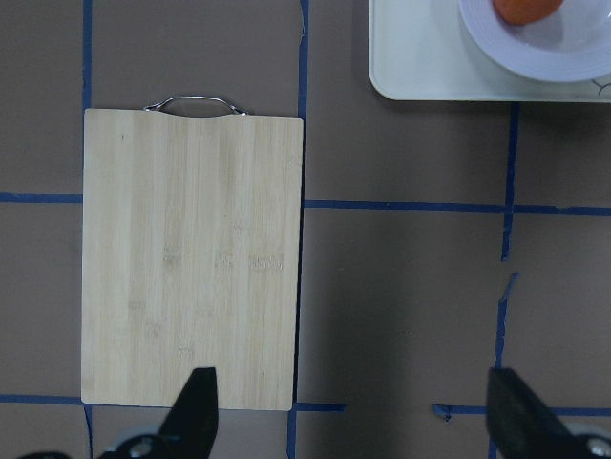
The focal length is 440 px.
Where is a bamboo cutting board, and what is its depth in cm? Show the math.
Location: (192, 200)
Endpoints: (185, 380), (194, 119)
Apparent size = sqrt((194 - 185)^2 + (380 - 119)^2) = 261 px
True size ≈ 29.5 cm
Distance from the camera = focal length * true size / apparent size = 440 * 29.5 / 261 = 49.7 cm
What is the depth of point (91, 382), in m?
0.509
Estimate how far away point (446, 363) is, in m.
0.517
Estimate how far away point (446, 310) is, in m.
0.512
